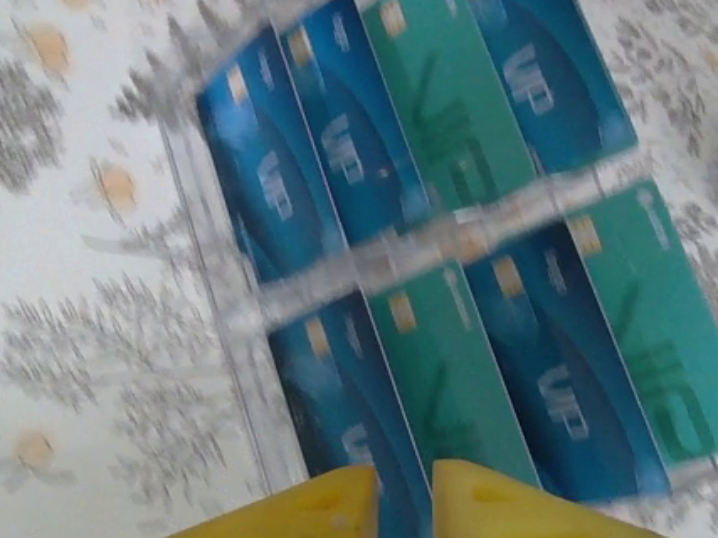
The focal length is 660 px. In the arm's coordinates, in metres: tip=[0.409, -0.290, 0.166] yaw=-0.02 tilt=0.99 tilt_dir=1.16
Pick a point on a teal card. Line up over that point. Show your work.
Teal card: at (696, 404)
Going straight down, the gripper lands at: (176, 528)
Error right in the image ≈ 0.124 m
Error up in the image ≈ 0.032 m
Image right, in the arm's axes = (cos(yaw), sin(yaw)) = (cos(-0.02), sin(-0.02)) = (1.000, -0.020)
Image up, in the arm's axes = (-sin(yaw), cos(yaw)) = (0.020, 1.000)
Move = error right × image right + error up × image up = 0.124 × (1.000, -0.020) + 0.032 × (0.020, 1.000) = (0.125, 0.030) m
Goal = tip + move = (0.409, -0.290) + (0.125, 0.030) = (0.534, -0.260) m
Length of the move = √(0.125² + 0.030²) = 0.129 m
Lined up before moving (within 0.02 m)? 0.129 ≥ 0.02, so no
